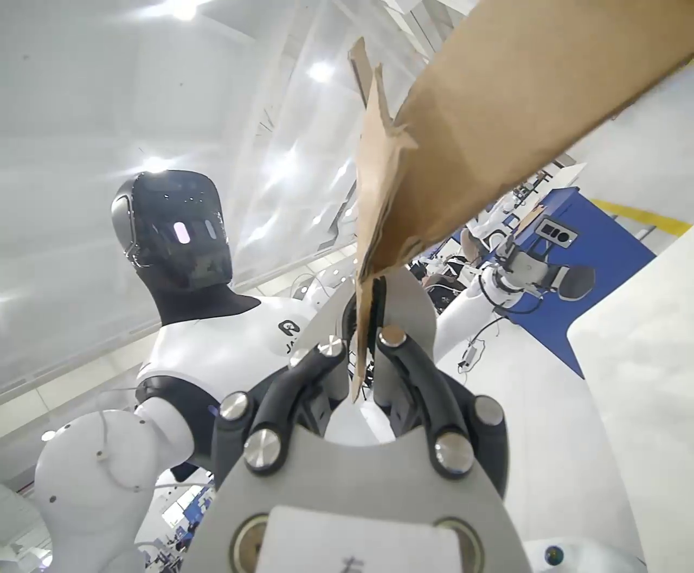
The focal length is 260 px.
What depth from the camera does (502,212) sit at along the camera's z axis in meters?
2.135

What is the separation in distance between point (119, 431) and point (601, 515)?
4.727ft

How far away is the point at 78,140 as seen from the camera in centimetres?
261.6

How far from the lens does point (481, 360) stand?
8.071 feet

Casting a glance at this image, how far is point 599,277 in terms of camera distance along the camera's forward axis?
1105 millimetres

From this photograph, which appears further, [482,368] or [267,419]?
[482,368]

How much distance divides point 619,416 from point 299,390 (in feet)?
1.895

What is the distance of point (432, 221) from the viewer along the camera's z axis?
77 millimetres

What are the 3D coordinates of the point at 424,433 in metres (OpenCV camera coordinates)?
(0.017, 0.039, 0.064)

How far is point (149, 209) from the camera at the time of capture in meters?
0.394

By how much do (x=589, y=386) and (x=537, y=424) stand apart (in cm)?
124.3

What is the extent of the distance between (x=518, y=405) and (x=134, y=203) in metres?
2.094

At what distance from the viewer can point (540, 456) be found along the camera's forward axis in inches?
48.51

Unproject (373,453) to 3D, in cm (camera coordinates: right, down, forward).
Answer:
(0.4, 4.1, 5.9)

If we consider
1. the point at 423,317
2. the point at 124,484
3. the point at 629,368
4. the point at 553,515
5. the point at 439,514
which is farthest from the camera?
the point at 553,515

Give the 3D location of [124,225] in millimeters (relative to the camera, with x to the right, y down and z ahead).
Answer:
(-373, -80, 401)

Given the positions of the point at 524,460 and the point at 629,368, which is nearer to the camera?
the point at 629,368

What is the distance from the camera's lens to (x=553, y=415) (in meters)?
1.364

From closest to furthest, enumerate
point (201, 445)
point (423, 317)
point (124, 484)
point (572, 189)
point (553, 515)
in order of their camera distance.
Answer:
1. point (423, 317)
2. point (124, 484)
3. point (201, 445)
4. point (553, 515)
5. point (572, 189)

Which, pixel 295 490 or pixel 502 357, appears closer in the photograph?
pixel 295 490

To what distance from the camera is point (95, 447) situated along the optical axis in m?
0.241

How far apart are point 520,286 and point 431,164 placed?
48.0cm

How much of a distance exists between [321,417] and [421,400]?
3.4cm
